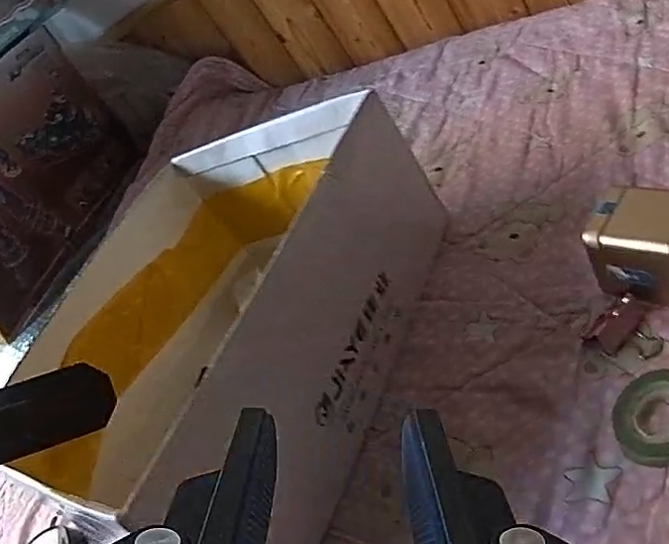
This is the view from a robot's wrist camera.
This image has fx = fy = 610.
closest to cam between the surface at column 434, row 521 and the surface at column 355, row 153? surface at column 434, row 521
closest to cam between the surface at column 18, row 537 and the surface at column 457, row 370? surface at column 457, row 370
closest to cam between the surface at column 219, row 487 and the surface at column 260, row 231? surface at column 219, row 487
